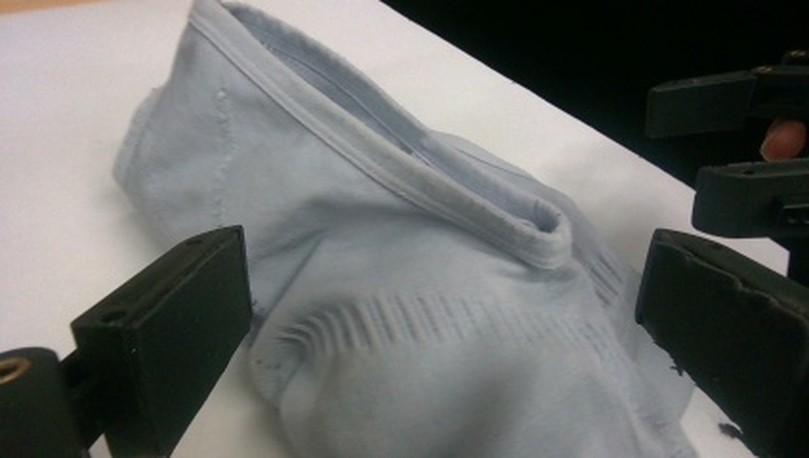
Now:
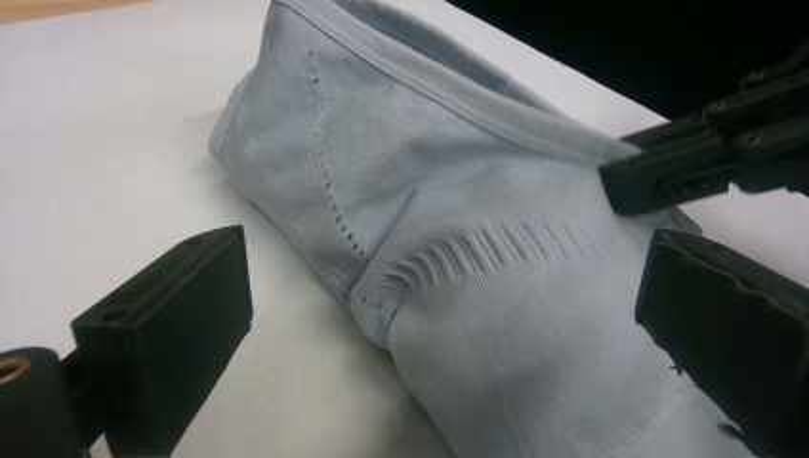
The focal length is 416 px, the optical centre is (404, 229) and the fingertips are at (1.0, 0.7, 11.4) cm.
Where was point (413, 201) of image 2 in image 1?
[312, 259]
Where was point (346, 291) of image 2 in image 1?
[247, 347]
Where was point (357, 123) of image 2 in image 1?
[259, 173]
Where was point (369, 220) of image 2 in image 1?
[268, 274]
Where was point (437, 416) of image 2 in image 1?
out of view
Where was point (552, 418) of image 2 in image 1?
out of view
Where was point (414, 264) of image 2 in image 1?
[308, 328]
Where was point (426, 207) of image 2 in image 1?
[324, 268]
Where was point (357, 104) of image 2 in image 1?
[263, 152]
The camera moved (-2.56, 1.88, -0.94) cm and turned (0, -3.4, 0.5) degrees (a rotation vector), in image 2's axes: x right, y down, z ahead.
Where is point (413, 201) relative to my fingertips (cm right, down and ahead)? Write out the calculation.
In image 1: (312, 259)
Lens distortion: small
Corrected for the turn = (312, 259) rotated by (0, 3.4, -0.5) degrees = (338, 259)
Parallax in x = 338 - 413 = -75 px
Pixels from centre = 338 - 404 = -66 px
Depth = (focal length * move right - pixels from centre * move ahead) / parallax = (416 * (-2.56) - (-66) * (-0.94)) / (-75) = (-1064.96 - 62.04) / (-75) = -1127 / (-75) = 15.0 cm
Right of the camera = (x - centre x) * depth / focal length = (413 - 404) * 15.0 / 416 = 0.3 cm
Down from the camera = (y - centre y) * depth / focal length = (201 - 229) * 15.0 / 416 = -1.0 cm
Offset = (right, down, depth) - fingertips = (0.3, -1.0, 15.0) - (1.0, 0.7, 11.4) = (-0.7, -1.7, 3.6) cm
Between the fingers? no
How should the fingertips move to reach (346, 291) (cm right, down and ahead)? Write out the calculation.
In image 1: (247, 347)
Lens distortion: small
Corrected for the turn = (247, 347) rotated by (0, 3.4, -0.5) degrees = (276, 346)
Parallax in x = 276 - 346 = -70 px
Pixels from centre = 276 - 404 = -128 px
Depth = (focal length * move right - pixels from centre * move ahead) / parallax = (416 * (-2.56) - (-128) * (-0.94)) / (-70) = (-1064.96 - 120.32) / (-70) = -1185.28 / (-70) = 16.9 cm
Right of the camera = (x - centre x) * depth / focal length = (346 - 404) * 16.9 / 416 = -2.4 cm
Down from the camera = (y - centre y) * depth / focal length = (291 - 229) * 16.9 / 416 = 2.5 cm
Offset = (right, down, depth) - fingertips = (-2.4, 2.5, 16.9) - (1.0, 0.7, 11.4) = (-3.4, 1.8, 5.5) cm
Between the fingers? no
